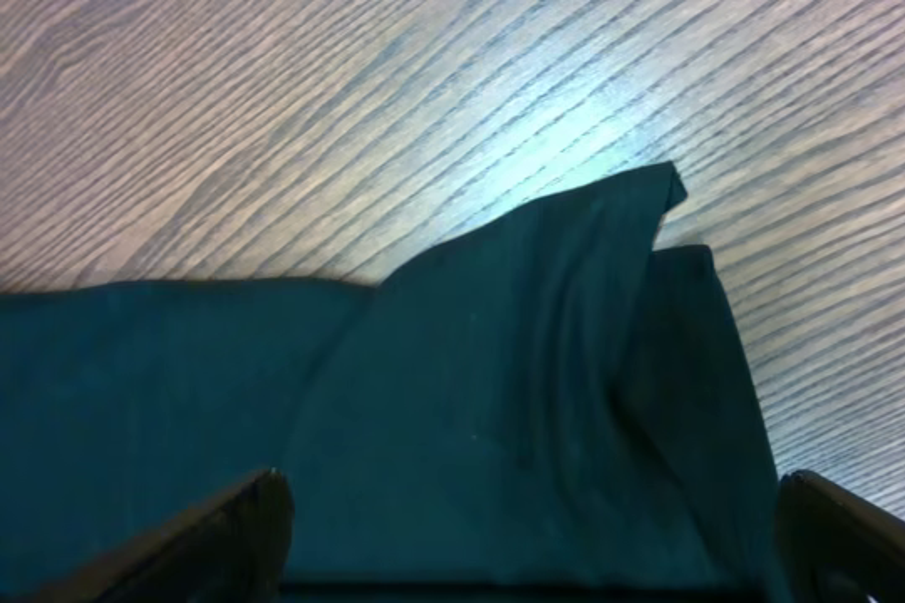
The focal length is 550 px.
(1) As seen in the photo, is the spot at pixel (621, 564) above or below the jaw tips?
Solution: below
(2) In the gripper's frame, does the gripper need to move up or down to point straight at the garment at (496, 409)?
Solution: down
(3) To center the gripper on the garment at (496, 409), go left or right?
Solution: left
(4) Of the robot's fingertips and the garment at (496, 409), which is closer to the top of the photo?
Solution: the garment at (496, 409)
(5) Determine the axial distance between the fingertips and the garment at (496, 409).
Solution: 5.0in
